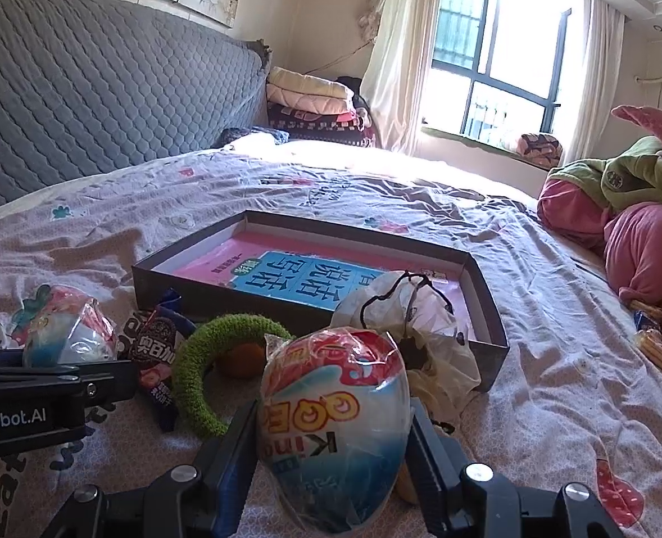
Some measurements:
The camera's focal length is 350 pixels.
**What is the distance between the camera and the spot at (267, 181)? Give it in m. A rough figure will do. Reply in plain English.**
The distance from the camera to the spot at (267, 181) is 0.70 m.

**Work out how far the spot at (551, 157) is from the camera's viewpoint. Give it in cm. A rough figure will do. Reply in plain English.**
The spot at (551, 157) sits 248 cm from the camera.

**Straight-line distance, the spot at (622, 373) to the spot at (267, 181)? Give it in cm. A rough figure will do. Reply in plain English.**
From the spot at (622, 373) to the spot at (267, 181) it is 68 cm.

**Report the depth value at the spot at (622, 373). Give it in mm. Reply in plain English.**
The z-distance from the camera to the spot at (622, 373) is 255 mm.

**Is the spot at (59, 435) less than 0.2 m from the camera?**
yes

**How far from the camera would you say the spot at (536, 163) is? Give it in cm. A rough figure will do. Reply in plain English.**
The spot at (536, 163) lies at roughly 254 cm from the camera.

